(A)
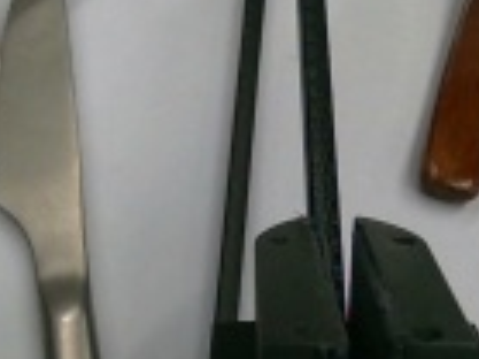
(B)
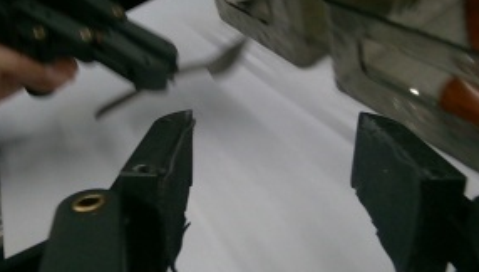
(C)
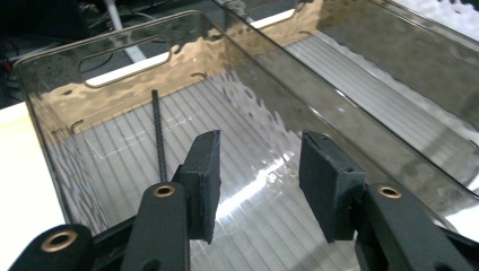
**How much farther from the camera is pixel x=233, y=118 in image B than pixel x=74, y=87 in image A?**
8.8 cm

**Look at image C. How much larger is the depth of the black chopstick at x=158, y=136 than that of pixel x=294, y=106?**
5.2 cm

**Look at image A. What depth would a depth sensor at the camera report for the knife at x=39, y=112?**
19.0 cm

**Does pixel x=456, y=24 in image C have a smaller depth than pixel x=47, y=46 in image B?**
nope

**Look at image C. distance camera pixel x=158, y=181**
21.0 cm

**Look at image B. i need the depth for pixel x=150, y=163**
7.2 cm

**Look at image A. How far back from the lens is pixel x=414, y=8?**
22.8 cm

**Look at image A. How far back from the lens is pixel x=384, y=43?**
21.8 cm

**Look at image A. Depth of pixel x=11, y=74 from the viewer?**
19.7 cm

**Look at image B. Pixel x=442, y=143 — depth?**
21.1 cm

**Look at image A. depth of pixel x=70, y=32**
21.4 cm

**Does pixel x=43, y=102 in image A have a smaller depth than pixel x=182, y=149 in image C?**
yep

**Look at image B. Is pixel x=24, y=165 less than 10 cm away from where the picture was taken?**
nope

